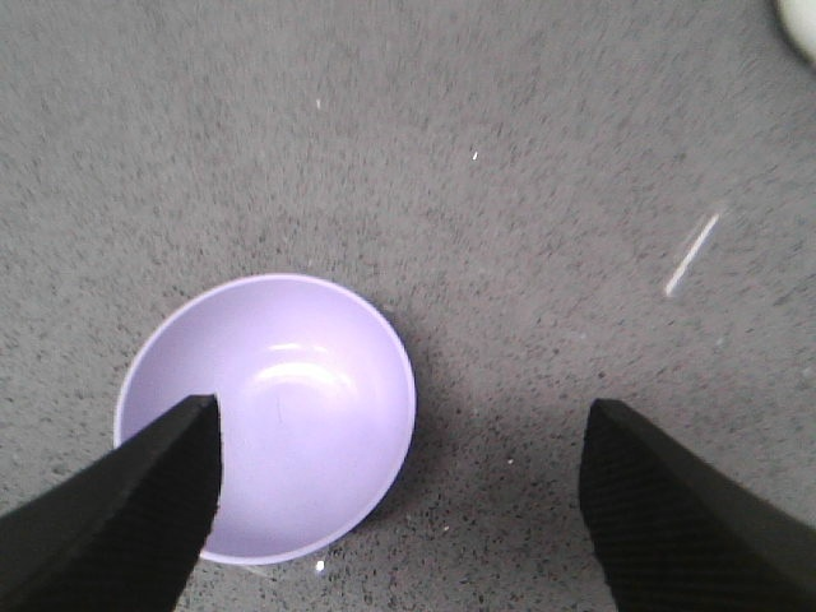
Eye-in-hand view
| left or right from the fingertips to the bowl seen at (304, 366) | Left |
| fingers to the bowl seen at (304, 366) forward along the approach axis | 20.3 cm |
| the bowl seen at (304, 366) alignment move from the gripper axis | Left 5.5 cm / down 9.3 cm |
